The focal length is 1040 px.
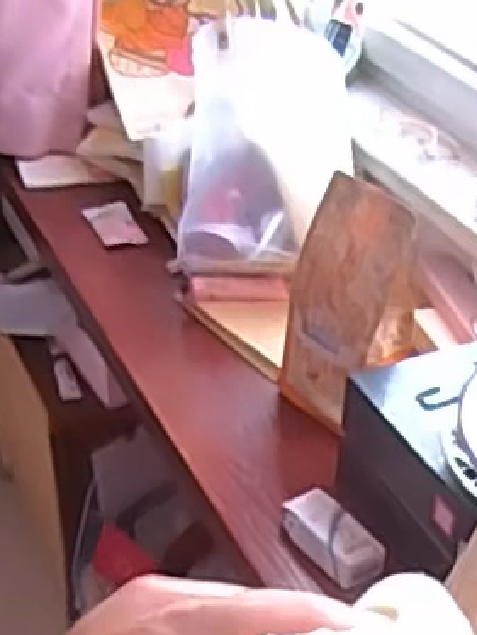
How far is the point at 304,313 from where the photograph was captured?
977 mm

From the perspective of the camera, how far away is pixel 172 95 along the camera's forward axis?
4.659 ft

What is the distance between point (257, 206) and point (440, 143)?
24.3 centimetres

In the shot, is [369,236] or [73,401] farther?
[73,401]

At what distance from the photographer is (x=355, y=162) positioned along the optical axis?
1233mm

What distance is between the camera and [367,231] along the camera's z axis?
3.069ft

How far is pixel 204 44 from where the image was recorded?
1.152 meters

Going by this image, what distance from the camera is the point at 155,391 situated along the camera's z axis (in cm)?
130.0

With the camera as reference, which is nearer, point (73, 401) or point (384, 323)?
point (384, 323)

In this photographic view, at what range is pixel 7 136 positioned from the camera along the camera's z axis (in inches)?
56.81

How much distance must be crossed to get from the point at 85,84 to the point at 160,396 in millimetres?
443

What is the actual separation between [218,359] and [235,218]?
22.4 cm

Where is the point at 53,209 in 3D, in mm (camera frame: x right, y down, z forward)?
(-233, -134, 1338)

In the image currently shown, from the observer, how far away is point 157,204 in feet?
4.270

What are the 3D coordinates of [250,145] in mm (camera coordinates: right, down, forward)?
(14, -188, 1168)

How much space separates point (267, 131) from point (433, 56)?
25.3 cm

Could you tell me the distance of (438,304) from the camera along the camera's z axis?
44.09 inches

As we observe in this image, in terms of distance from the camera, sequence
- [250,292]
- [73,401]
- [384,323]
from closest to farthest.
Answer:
[384,323], [250,292], [73,401]

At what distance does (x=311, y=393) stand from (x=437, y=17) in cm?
53.5

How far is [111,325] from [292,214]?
0.280 meters

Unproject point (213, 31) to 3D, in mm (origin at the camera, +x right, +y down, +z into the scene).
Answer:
(-26, -297, 1124)

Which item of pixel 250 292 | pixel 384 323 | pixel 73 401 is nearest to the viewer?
pixel 384 323
